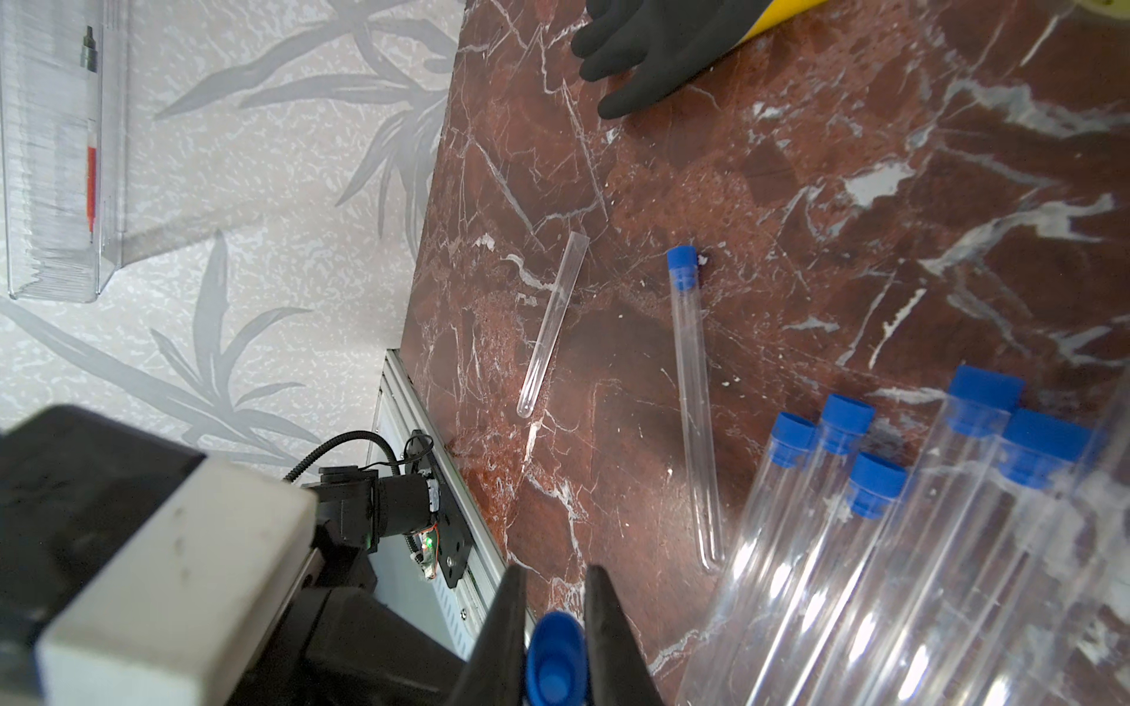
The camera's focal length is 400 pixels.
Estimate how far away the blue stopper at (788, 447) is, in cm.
16.6
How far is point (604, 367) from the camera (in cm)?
27.7
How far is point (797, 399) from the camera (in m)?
0.179
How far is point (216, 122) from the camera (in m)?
0.487
